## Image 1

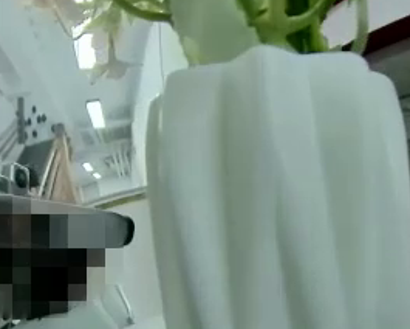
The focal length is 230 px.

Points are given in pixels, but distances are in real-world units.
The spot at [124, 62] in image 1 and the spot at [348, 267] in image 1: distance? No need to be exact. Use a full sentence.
The estimated distance from the spot at [348, 267] in image 1 to the spot at [124, 62] in image 1 is 261 cm.
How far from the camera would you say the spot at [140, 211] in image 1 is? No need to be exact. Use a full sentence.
The depth of the spot at [140, 211] in image 1 is 103 cm.
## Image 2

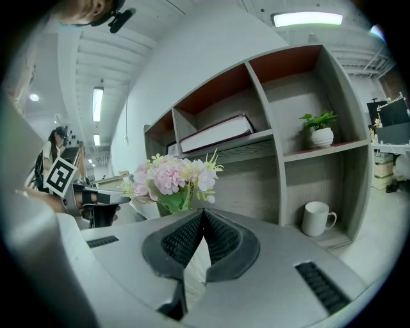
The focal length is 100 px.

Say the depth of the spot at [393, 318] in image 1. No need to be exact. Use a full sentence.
The distance between the lens and the spot at [393, 318] in image 1 is 4 cm.
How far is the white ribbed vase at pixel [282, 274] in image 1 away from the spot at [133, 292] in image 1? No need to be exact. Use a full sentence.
A straight line from the white ribbed vase at pixel [282, 274] in image 1 to the spot at [133, 292] in image 1 would be 114 cm long.
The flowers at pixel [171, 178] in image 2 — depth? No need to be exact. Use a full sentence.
The flowers at pixel [171, 178] in image 2 sits 12 cm from the camera.
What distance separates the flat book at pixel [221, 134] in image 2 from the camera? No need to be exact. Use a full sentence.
Seen from the camera, the flat book at pixel [221, 134] in image 2 lies at a depth of 23 cm.
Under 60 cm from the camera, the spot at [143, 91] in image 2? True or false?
False
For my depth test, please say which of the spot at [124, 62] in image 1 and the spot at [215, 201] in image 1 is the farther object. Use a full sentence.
Out of the spot at [124, 62] in image 1 and the spot at [215, 201] in image 1, the one further from the camera is the spot at [124, 62] in image 1.
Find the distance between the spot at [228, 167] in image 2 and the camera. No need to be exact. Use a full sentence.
The image puts the spot at [228, 167] in image 2 at a depth of 39 cm.
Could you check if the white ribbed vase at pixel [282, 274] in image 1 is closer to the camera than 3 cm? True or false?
False
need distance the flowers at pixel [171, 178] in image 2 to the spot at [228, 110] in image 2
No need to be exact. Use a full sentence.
Measured point to point, the flowers at pixel [171, 178] in image 2 and the spot at [228, 110] in image 2 are 37 cm apart.
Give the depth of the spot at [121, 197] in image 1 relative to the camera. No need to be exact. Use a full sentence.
From where the picture was taken, the spot at [121, 197] in image 1 is about 102 cm away.
